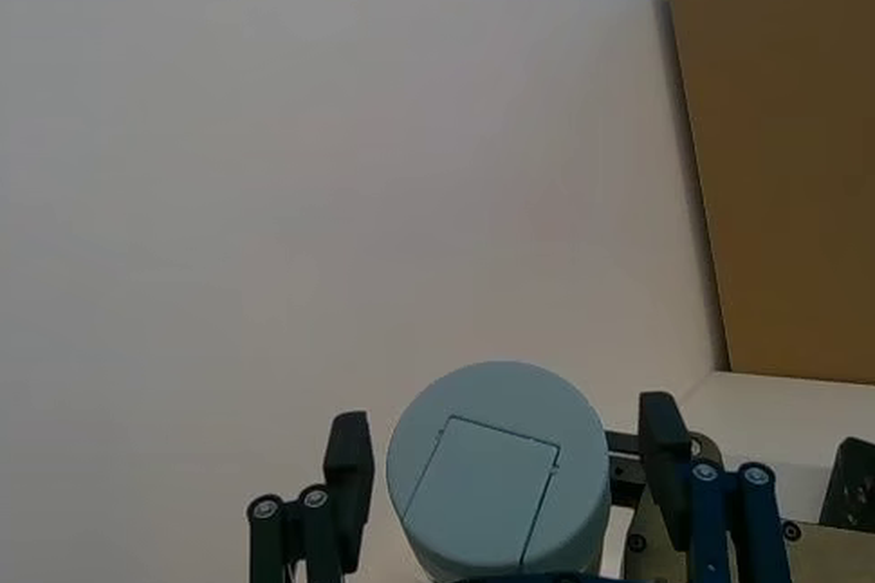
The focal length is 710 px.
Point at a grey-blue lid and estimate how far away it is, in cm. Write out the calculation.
Pixel: (498, 452)
Endpoints: (386, 479), (606, 459)
Size in the image = sqrt((606 - 386)**2 + (479 - 459)**2) = 221 px
Actual size ~ 5.3 cm
Distance = focal length * actual size / size in the image = 710 * 5.3 / 221 = 17.0 cm
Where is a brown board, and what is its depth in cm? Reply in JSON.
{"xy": [863, 49], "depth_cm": 75.0}
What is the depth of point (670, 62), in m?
0.886
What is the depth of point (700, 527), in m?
0.147
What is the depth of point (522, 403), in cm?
17.9
